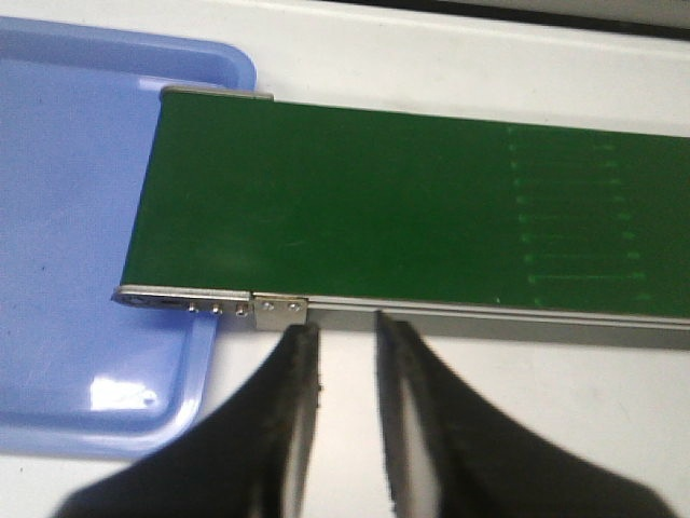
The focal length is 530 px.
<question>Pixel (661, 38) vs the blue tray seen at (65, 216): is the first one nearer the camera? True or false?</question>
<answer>false</answer>
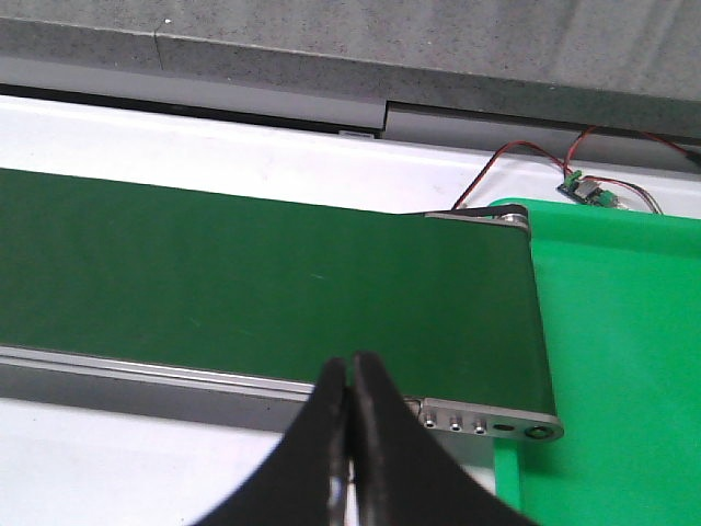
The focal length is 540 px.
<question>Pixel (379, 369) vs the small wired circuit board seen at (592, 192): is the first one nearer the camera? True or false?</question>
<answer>true</answer>
